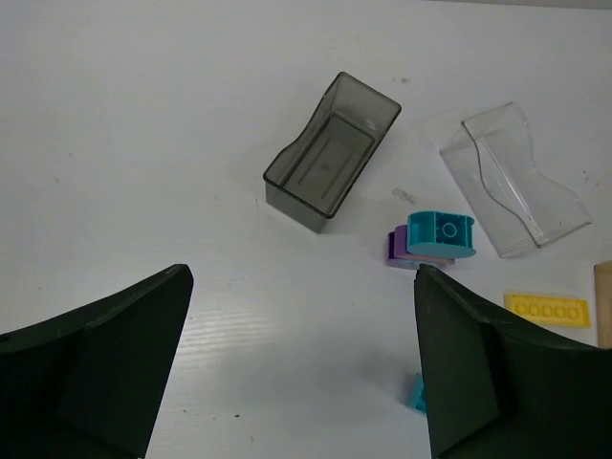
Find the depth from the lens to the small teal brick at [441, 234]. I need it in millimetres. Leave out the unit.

334

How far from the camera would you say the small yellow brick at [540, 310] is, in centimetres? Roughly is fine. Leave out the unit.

42

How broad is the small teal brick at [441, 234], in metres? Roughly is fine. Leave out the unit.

0.06

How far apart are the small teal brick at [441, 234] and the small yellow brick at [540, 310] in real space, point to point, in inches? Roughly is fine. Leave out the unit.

8

